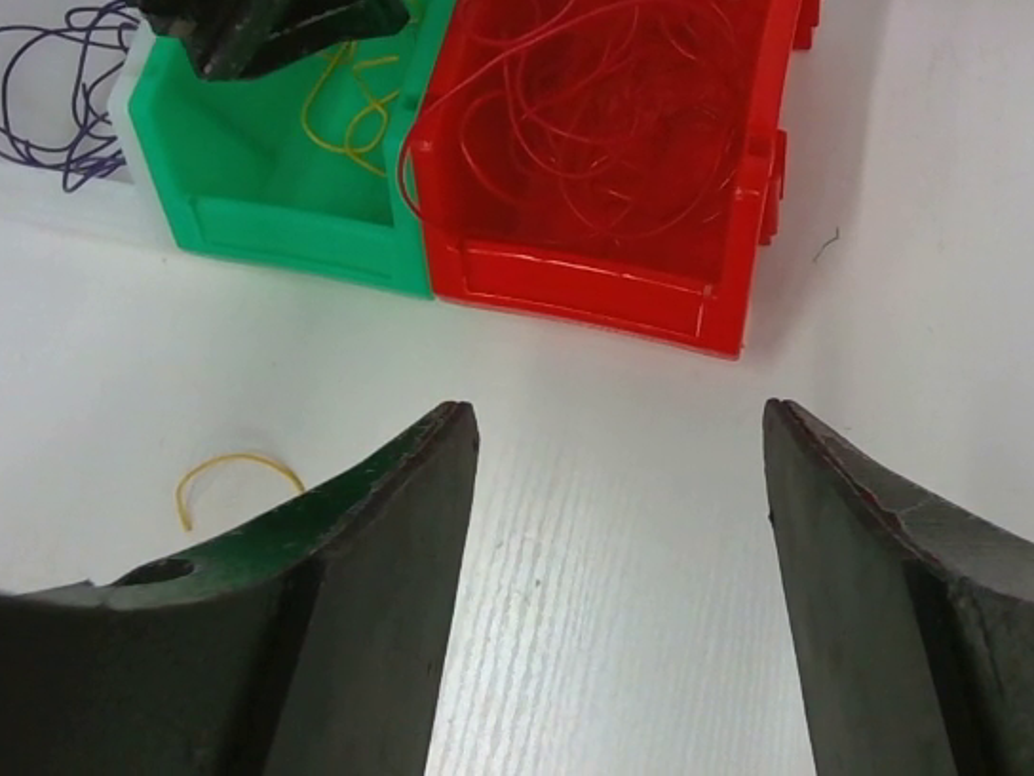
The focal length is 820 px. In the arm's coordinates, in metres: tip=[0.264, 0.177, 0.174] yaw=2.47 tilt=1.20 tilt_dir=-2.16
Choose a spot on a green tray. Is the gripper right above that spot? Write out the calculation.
Green tray: pixel (232, 166)
Spot straight below the gripper: (713, 499)
Error right in the image ≈ -0.198 m
Error up in the image ≈ 0.140 m
Image right, in the arm's axes = (cos(yaw), sin(yaw)) = (cos(2.47), sin(2.47)) = (-0.783, 0.622)
Image up, in the arm's axes = (-sin(yaw), cos(yaw)) = (-0.622, -0.783)
Move = error right × image right + error up × image up = -0.198 × (-0.783, 0.622) + 0.140 × (-0.622, -0.783) = (0.068, -0.233) m
Goal = tip + move = (0.264, 0.177) + (0.068, -0.233) = (0.332, -0.056) m
Distance to move = √(0.068² + (-0.233)²) = 0.243 m
Lined up (within 0.02 m)? 0.243 ≥ 0.02, so no
